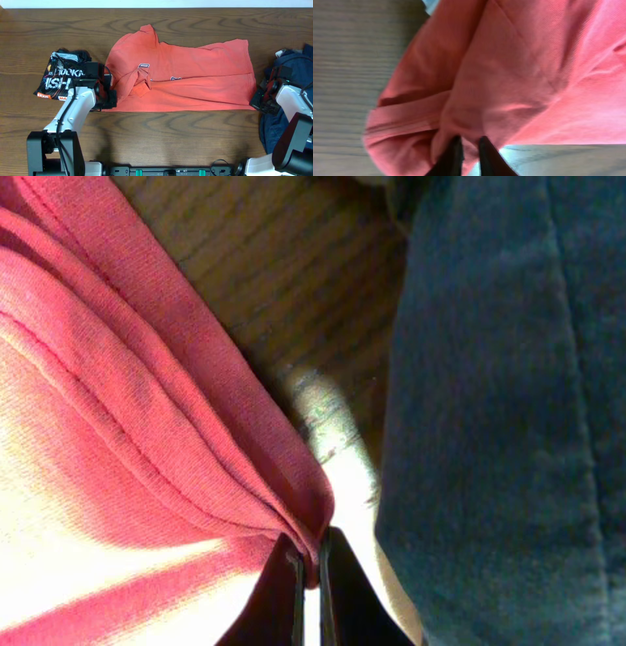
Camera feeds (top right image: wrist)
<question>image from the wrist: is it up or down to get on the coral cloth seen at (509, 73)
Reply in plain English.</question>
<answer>Needs to go up.</answer>
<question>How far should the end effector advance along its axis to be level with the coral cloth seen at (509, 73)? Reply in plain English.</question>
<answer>Still 0.017 metres.</answer>
